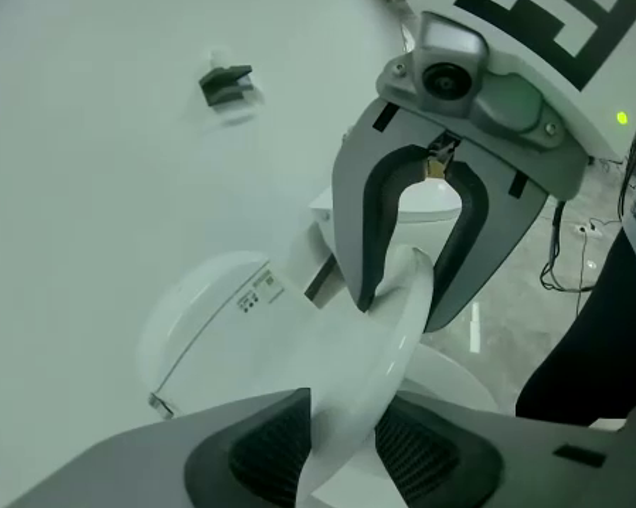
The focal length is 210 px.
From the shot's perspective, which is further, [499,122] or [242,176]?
[242,176]

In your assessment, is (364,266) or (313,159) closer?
(364,266)

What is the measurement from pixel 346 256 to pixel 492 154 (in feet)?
0.29

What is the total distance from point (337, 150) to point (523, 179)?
1414 millimetres

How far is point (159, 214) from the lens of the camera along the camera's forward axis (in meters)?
0.54

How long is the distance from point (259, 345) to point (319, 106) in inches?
49.29

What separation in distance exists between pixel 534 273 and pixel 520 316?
329 mm

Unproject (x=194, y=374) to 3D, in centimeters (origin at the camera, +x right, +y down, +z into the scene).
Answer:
(-24.0, 21.9, 34.1)

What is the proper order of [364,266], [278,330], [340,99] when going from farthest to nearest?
[340,99] > [278,330] > [364,266]

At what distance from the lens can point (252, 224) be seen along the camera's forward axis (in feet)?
2.72

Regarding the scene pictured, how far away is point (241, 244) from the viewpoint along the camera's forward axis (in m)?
0.79

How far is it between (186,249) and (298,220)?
0.56 metres

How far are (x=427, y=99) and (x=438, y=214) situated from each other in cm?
73.1

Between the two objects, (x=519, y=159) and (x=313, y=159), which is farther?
(x=313, y=159)

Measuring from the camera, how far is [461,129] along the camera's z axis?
7.5 cm

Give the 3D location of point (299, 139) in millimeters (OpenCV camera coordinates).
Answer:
(-97, -567, 1019)

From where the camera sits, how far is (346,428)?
0.08 m

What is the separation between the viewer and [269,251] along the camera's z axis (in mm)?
910

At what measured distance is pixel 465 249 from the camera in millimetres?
89

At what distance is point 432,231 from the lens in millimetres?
748

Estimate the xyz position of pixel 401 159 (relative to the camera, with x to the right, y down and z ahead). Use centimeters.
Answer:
(4.2, -5.0, 10.3)

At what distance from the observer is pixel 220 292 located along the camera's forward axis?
0.41 m

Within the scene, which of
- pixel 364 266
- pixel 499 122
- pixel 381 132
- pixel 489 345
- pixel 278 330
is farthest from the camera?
pixel 489 345
